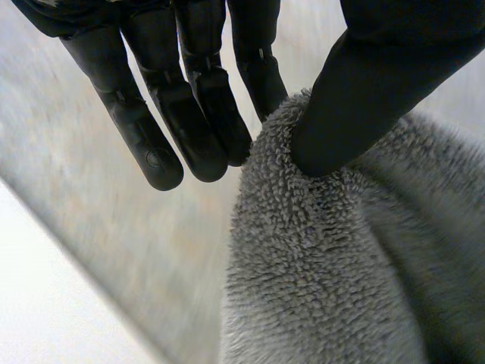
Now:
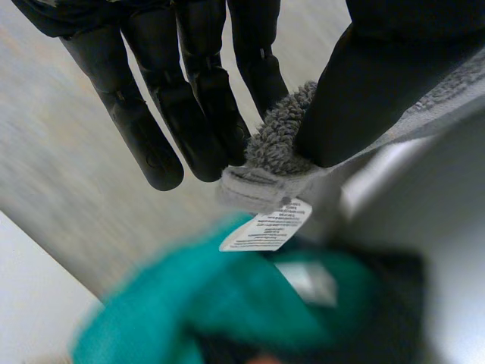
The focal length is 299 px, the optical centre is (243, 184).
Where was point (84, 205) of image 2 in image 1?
[214, 317]
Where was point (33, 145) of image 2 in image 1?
[166, 259]
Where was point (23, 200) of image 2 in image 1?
[159, 315]
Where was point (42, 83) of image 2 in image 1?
[172, 200]
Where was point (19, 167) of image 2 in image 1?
[154, 282]
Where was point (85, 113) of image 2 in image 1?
[211, 223]
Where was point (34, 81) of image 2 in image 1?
[166, 198]
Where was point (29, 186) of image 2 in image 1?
[163, 300]
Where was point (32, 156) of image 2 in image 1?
[165, 270]
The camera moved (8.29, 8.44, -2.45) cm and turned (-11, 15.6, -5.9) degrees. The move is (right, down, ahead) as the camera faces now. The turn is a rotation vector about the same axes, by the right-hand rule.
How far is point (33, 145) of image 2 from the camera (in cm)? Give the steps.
Match in image 1: (166, 259)
Lens distortion: small
Corrected for the turn = (166, 259) rotated by (11, -15.6, 5.9) degrees = (68, 192)
Shift in y = 192 − 145 = 47 px
Pixels from centre = 192 − 184 = 8 px
Depth = (focal length × move down − pixels from centre × move ahead) / shift = (299 × 8.44 − 8 × (-2.45)) / 47 = (2523.56 − (-19.6)) / 47 = 2543.16 / 47 = 54.1 cm
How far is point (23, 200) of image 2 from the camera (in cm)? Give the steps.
Match in image 1: (159, 315)
Lens distortion: small
Corrected for the turn = (159, 315) rotated by (11, -15.6, 5.9) degrees = (59, 249)
Shift in y = 249 − 200 = 49 px
Pixels from centre = 249 − 184 = 65 px
Depth = (focal length × move down − pixels from centre × move ahead) / shift = (299 × 8.44 − 65 × (-2.45)) / 49 = (2523.56 − (-159.25)) / 49 = 2682.81 / 49 = 54.8 cm
